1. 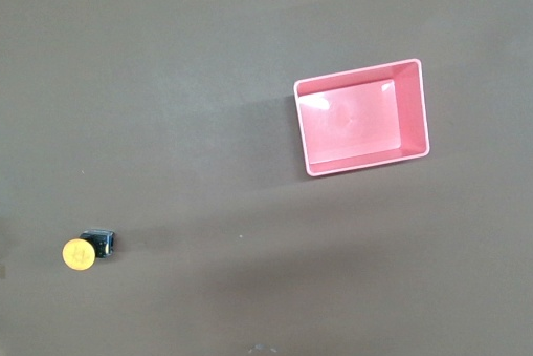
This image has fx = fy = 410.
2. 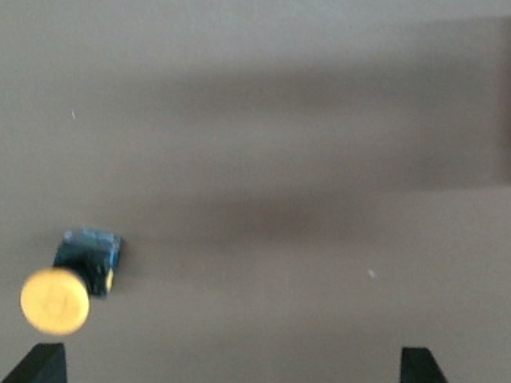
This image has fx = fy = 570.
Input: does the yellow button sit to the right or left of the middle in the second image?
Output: left
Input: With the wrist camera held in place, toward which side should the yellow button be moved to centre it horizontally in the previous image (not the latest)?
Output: right
